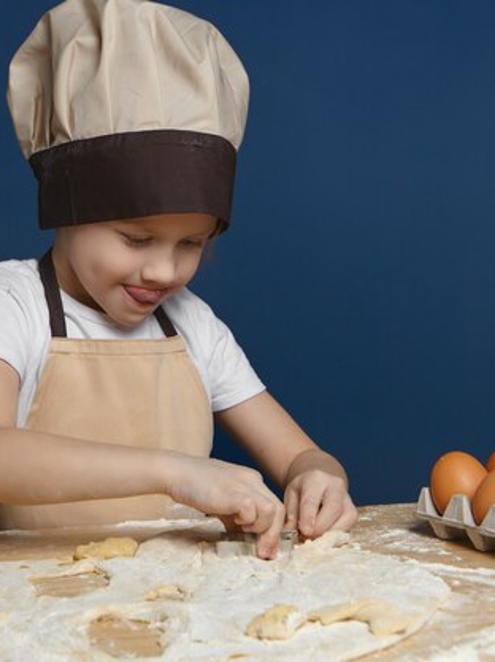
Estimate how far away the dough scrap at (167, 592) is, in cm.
95.1
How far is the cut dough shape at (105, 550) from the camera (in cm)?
109.4
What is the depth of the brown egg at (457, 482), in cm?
121.8
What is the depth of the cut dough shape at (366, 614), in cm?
87.0
